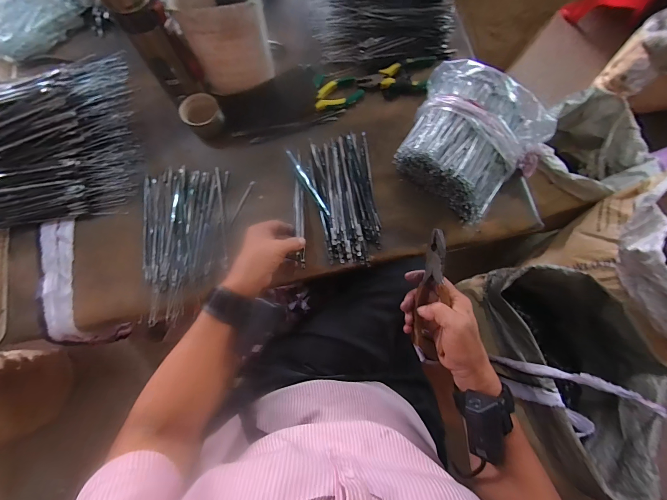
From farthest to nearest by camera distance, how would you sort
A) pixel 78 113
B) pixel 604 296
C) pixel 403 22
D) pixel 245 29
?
pixel 604 296
pixel 403 22
pixel 78 113
pixel 245 29

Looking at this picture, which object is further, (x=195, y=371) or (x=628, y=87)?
(x=628, y=87)

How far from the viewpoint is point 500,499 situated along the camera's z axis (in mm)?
331

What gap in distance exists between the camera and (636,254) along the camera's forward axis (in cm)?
55.7

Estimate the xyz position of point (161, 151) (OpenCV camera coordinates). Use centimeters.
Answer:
(-31.2, -17.9, 53.3)

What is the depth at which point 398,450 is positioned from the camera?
0.297 metres

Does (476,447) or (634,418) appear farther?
(634,418)

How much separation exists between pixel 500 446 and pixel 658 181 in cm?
63.8

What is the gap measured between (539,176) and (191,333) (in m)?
0.901

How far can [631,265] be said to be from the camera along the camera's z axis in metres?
0.569

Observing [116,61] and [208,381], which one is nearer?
[208,381]

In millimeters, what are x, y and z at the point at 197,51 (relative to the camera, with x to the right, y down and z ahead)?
(-209, -306, 452)

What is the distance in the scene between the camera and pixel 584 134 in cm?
89.6

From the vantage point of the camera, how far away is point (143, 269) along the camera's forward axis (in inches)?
18.79

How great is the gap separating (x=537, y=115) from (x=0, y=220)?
0.865m

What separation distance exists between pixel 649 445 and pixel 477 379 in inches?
18.59

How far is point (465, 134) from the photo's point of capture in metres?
0.445

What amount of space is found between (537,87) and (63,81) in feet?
6.446

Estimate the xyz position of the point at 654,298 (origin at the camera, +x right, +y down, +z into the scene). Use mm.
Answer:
(612, 93, 560)

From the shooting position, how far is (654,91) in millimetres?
1182

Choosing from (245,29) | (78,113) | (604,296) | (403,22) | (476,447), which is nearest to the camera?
(476,447)

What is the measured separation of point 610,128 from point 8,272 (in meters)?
1.418

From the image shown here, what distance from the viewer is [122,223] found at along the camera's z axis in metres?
0.497
